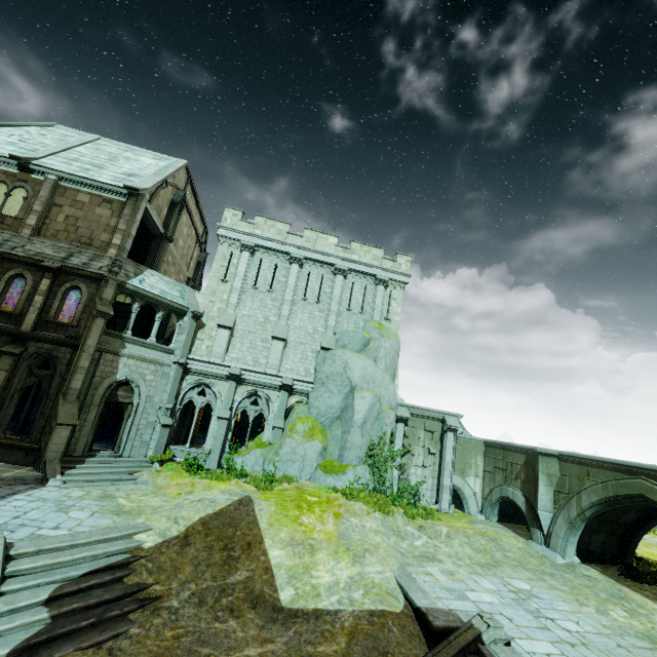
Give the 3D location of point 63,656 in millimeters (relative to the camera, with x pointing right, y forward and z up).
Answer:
(-5361, 6637, -6626)

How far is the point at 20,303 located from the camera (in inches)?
616

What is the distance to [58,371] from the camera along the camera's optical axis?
49.7 feet

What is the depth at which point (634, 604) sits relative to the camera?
39.5 ft

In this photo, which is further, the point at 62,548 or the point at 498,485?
the point at 498,485

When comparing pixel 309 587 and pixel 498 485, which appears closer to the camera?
pixel 309 587

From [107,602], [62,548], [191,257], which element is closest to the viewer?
[107,602]

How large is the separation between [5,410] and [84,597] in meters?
10.9

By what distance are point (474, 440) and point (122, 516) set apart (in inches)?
801

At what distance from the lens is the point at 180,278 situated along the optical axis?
1118 inches

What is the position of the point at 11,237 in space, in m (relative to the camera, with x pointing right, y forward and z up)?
(-16.27, 16.88, 4.67)

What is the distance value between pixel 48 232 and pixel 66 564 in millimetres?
16715

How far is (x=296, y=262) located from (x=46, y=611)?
19.2 meters

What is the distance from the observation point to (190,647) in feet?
24.7

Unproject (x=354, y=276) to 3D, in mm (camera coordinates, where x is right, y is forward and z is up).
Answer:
(1886, 23672, 3736)

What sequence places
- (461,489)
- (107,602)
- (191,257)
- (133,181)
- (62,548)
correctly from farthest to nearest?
1. (191,257)
2. (461,489)
3. (133,181)
4. (62,548)
5. (107,602)

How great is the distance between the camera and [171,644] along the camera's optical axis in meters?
7.53

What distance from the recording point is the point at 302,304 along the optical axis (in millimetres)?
22438

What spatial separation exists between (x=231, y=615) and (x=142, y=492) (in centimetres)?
796

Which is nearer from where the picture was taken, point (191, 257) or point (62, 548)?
point (62, 548)

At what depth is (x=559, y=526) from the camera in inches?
625

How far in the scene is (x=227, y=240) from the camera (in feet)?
73.3

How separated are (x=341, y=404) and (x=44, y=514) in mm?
13417
